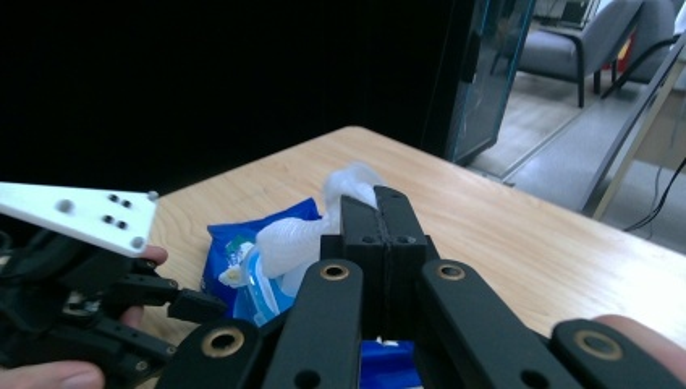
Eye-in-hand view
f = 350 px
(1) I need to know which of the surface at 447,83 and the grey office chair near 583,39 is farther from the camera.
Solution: The grey office chair near 583,39
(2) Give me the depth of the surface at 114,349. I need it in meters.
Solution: About 0.195 meters
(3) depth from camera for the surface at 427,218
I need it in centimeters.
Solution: About 41.3 centimeters
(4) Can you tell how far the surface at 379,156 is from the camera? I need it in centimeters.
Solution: About 53.8 centimeters
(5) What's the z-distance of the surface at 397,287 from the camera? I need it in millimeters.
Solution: About 80 millimeters
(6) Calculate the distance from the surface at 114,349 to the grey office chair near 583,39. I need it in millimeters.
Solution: About 3308 millimeters
